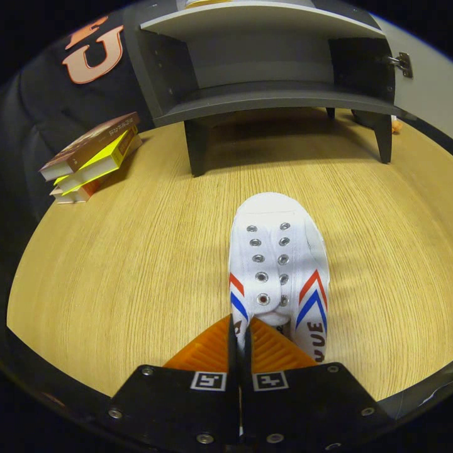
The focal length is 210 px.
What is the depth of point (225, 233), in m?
0.227
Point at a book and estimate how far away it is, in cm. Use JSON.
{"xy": [102, 164], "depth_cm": 29.3}
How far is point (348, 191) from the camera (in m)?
0.243
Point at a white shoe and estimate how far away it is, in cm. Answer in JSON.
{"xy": [279, 263], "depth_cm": 14.2}
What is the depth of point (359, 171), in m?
0.267
